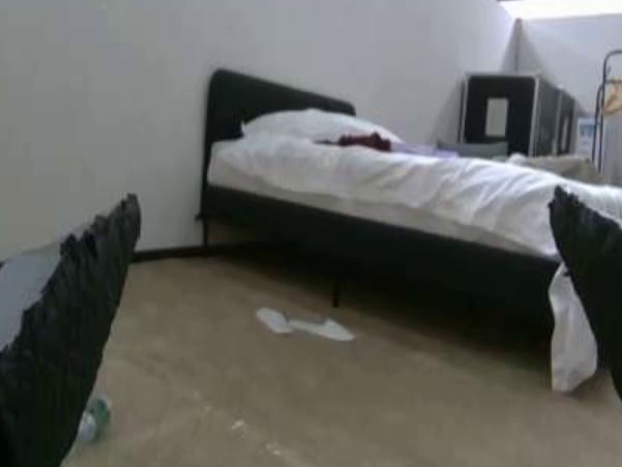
Need the farther of point (533, 41) and point (165, 128) from the camera.
a) point (533, 41)
b) point (165, 128)
Answer: a
How far is it from point (482, 240) over to point (533, 41)?
a) 34.1 ft
b) 8.6 ft
c) 17.1 ft
Answer: c
So how far is point (165, 128) from point (235, 103)?
a) 0.8 ft
b) 1.6 ft
c) 7.1 ft
d) 3.4 ft
Answer: b
Which is nearer to the camera, would you say: point (482, 240) or point (306, 275)?
a) point (306, 275)
b) point (482, 240)
Answer: b
Estimate how far from the lens point (235, 103) is.
a) 18.5 ft
b) 9.8 ft
c) 5.2 ft
d) 34.7 ft
Answer: b
How far back from the lens is point (203, 244)?
a) 17.6 ft
b) 2.9 ft
c) 5.3 ft
d) 9.6 ft
Answer: d
